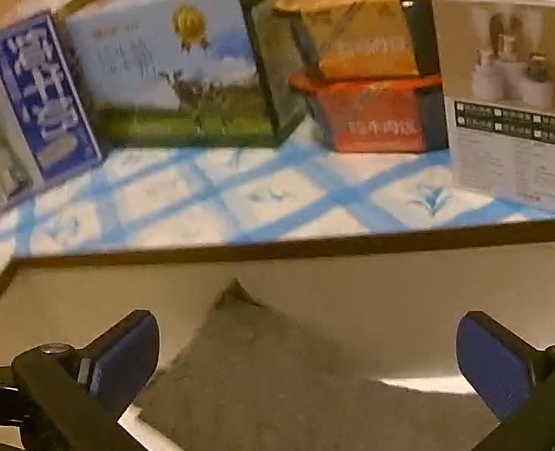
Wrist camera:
the spot at pixel <522, 52> camera range (mm) = 376
shallower of the spot at pixel <325, 140> and the spot at pixel <251, 251> = spot at pixel <251, 251>
the spot at pixel <467, 180> distance to camera (mm) = 488
